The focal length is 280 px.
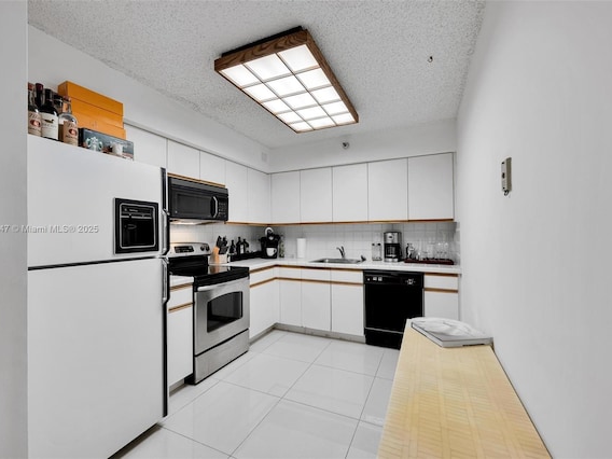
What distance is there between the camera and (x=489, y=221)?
1.43m

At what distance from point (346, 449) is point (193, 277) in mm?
1637

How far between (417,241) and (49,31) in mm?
3714

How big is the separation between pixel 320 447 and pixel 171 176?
2365mm

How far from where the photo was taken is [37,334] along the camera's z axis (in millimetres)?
1211

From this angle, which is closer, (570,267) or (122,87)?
(570,267)

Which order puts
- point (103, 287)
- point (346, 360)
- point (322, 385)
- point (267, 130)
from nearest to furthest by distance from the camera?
point (103, 287), point (322, 385), point (346, 360), point (267, 130)

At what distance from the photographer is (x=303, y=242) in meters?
3.99

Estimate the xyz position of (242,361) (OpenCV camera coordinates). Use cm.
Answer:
(-62, 130, 271)

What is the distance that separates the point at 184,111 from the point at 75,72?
35.2 inches

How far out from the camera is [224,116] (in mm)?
2903

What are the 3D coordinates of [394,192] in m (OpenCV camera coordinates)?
(1.07, -0.45, 3.32)

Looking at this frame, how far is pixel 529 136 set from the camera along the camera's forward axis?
2.86 ft

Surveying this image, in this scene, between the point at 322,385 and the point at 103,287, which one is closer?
the point at 103,287

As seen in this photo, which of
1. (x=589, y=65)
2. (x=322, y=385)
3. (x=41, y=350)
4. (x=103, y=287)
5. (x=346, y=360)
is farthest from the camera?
(x=346, y=360)

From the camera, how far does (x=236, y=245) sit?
12.1 ft

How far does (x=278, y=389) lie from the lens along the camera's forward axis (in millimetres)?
2220

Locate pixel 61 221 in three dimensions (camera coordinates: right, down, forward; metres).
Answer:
(-1.16, -0.04, 1.30)

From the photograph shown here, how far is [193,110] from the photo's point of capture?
107 inches

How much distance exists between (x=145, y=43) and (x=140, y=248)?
131cm

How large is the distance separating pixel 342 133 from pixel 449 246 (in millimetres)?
1902

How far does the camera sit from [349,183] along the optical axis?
3.56 metres

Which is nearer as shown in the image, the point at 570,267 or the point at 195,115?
the point at 570,267
